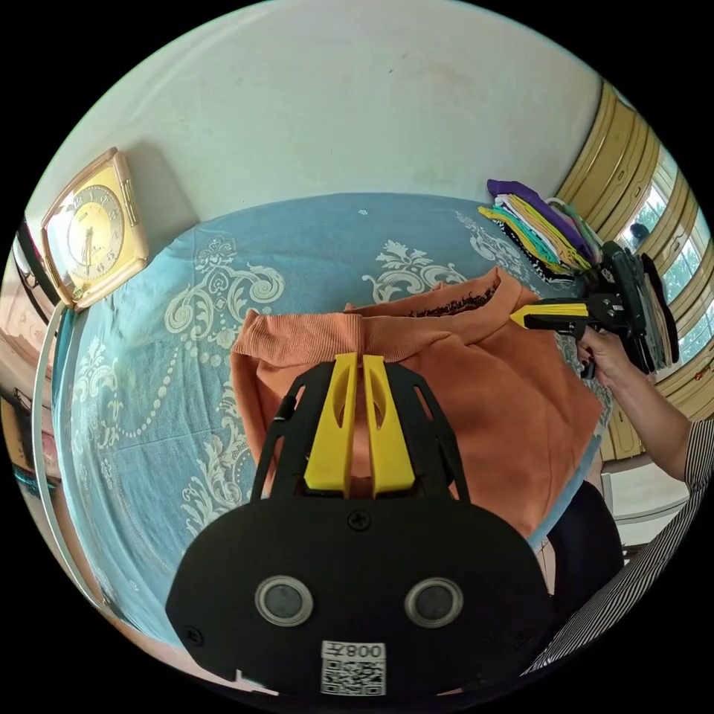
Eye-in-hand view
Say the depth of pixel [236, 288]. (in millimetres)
400 mm from the camera.
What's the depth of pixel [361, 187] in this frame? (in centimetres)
The depth is 62.1 cm.
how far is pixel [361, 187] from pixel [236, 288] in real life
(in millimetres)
Just about 613 mm.
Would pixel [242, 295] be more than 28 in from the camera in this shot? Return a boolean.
False
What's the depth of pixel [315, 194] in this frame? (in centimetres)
Roughly 58.7 cm.
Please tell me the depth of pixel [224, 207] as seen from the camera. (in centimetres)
I'd say 49.5 cm.
